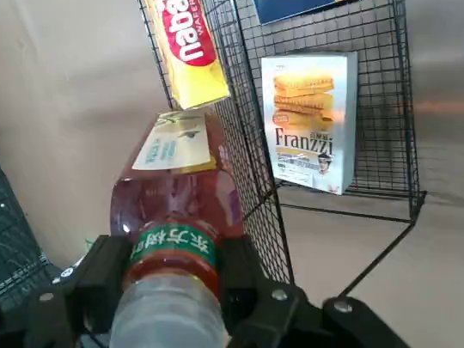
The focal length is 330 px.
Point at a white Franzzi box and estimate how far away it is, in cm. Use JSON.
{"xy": [310, 88], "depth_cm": 35.6}
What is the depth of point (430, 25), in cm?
30.9
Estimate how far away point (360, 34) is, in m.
0.348
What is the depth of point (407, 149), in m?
0.314
